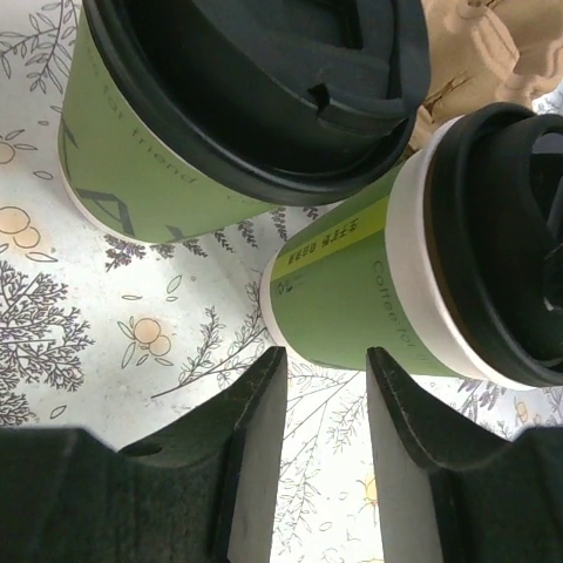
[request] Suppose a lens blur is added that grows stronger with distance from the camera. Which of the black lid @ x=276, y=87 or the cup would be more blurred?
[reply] The cup.
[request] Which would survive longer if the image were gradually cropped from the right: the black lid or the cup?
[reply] The black lid.
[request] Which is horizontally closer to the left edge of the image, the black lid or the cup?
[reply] The black lid.
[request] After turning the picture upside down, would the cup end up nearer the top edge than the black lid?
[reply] Yes.
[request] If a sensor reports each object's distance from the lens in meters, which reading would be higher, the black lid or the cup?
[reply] The cup.
